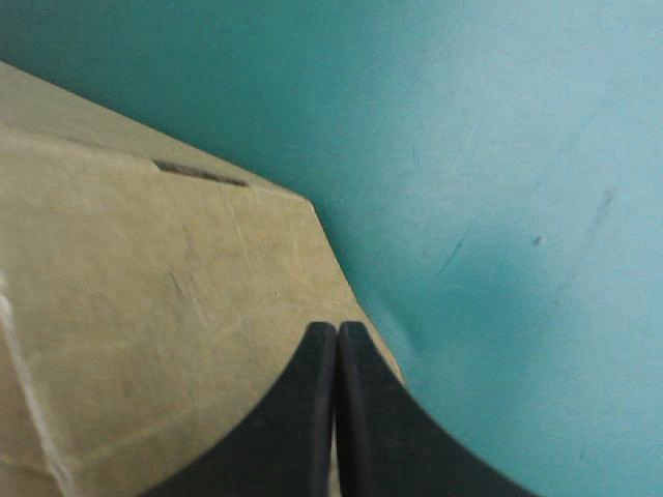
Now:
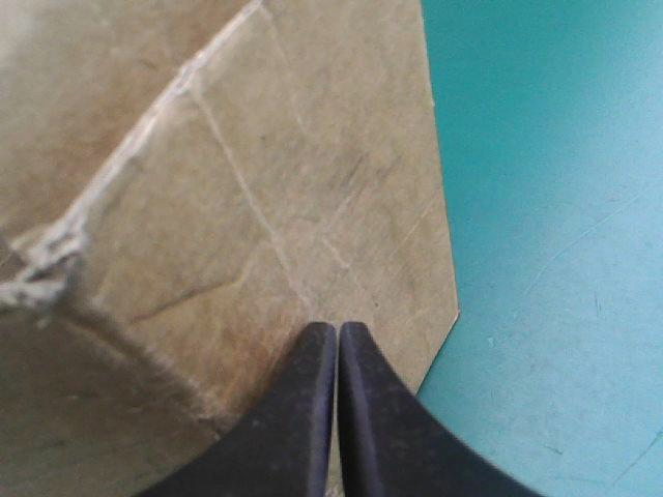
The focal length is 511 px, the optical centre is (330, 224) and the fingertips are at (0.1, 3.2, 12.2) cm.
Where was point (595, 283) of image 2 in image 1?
[413, 136]
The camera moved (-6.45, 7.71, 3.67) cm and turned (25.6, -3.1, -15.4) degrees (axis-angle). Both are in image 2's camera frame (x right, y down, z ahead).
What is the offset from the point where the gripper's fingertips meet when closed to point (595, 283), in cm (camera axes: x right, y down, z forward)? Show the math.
Match in image 1: (413, 136)
Lens distortion: small
Without the rotation = (413, 136) rotated by (-25.6, 3.1, 15.4) degrees = (435, 397)
Shift in x = 435 − 595 = -160 px
Pixels from centre = 435 − 330 = 105 px
Depth = (focal length × move right − pixels from centre × move ahead) / shift = (511 × (-6.45) − 105 × 3.67) / (-160) = (-3295.95 − 385.35) / (-160) = -3681.3 / (-160) = 23.0 cm
Right of the camera = (x − centre x) × depth / focal length = (595 − 330) × 23.0 / 511 = 11.9 cm
Down from the camera = (y − centre y) × depth / focal length = (283 − 224) × 23.0 / 511 = 2.7 cm
From the fingertips = (right, down, depth) − fingertips = (11.9, 2.7, 23.0) − (0.1, 3.2, 12.2) = (11.8, -0.5, 10.8) cm
Between the fingers? no
